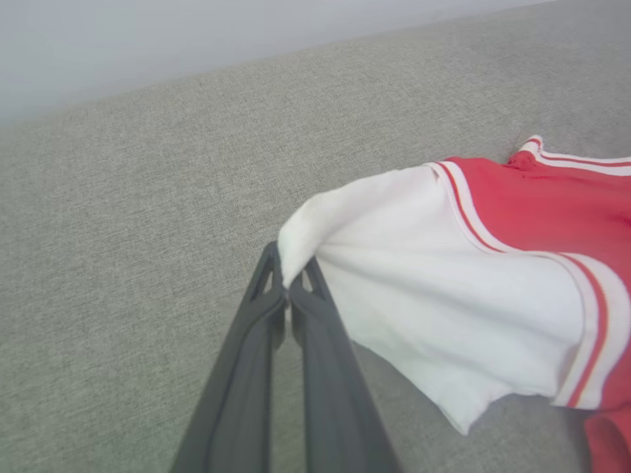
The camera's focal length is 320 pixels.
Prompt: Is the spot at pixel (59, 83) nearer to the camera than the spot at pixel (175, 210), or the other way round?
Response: The spot at pixel (175, 210)

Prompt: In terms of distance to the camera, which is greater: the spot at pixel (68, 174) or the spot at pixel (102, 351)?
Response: The spot at pixel (68, 174)

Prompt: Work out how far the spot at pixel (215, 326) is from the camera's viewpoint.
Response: About 155mm

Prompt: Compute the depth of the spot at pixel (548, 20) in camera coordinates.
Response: About 336mm

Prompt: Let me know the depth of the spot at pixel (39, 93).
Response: About 342mm

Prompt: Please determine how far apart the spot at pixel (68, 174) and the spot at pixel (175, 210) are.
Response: About 83mm

